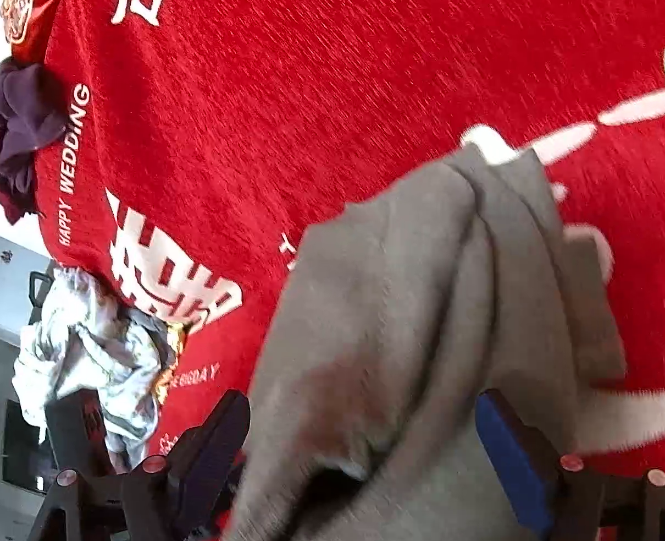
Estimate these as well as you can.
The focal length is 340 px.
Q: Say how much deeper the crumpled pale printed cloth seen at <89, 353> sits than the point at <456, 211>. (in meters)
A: 0.429
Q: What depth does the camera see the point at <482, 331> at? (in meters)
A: 0.141
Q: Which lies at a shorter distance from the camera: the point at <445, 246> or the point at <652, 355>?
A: point at <652, 355>
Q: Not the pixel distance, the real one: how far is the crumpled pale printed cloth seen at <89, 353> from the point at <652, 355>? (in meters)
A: 0.870
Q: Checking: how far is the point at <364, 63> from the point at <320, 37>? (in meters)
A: 0.038
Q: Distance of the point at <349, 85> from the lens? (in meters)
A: 0.228
